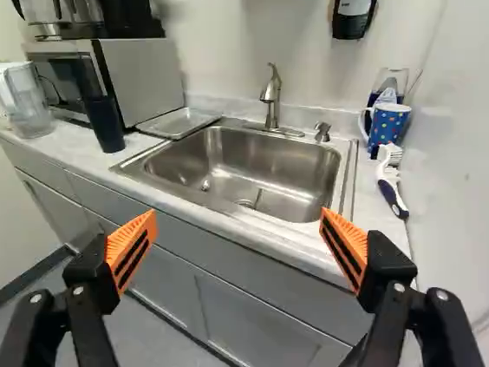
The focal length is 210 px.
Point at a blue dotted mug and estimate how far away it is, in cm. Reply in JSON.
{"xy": [389, 117], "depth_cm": 55.2}
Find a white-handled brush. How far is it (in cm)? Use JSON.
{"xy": [387, 172], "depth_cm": 52.7}
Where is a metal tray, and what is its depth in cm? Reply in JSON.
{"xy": [175, 124], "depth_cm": 87.1}
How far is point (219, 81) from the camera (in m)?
0.93
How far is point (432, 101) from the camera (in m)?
0.45
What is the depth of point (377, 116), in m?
0.57
